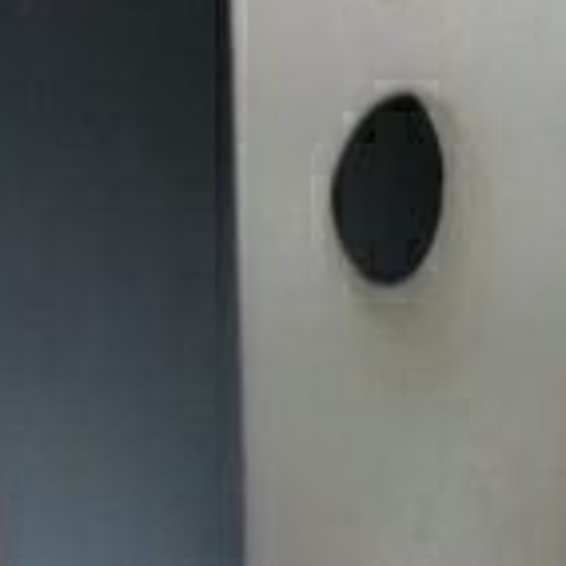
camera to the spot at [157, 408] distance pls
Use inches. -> Approximately 7.4 in.
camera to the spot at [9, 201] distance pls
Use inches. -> Approximately 7.2 in.
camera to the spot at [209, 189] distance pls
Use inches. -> Approximately 7.0 in.
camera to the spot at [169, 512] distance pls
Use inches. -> Approximately 7.5 in.
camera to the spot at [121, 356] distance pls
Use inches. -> Approximately 7.3 in.
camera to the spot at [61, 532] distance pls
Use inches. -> Approximately 7.6 in.
